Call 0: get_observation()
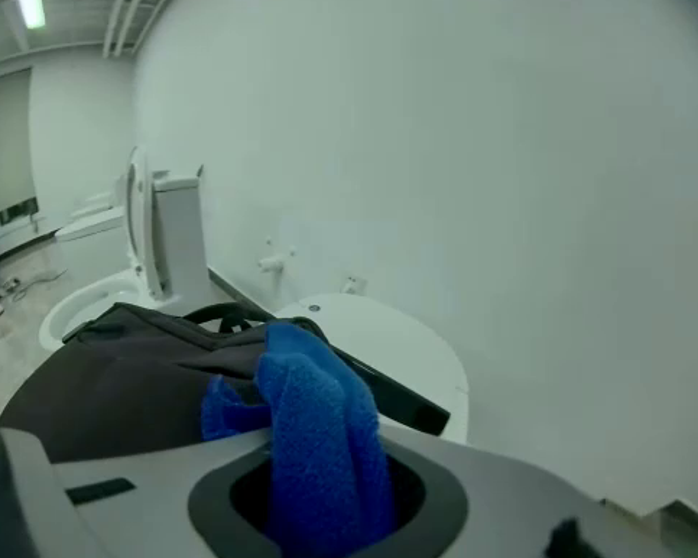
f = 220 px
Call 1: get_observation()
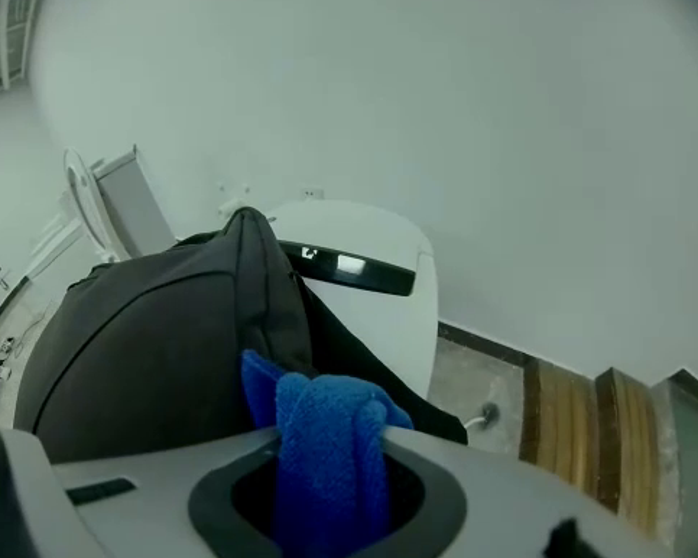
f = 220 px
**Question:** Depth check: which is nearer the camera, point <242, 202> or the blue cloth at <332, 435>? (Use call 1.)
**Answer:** the blue cloth at <332, 435>

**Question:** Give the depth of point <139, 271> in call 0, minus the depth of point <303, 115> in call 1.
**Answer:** 9.1 cm

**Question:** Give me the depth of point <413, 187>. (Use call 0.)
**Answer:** 51.8 cm

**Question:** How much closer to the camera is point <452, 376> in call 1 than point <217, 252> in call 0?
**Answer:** 40.1 cm

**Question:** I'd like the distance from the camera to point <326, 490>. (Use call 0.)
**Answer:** 5.4 cm

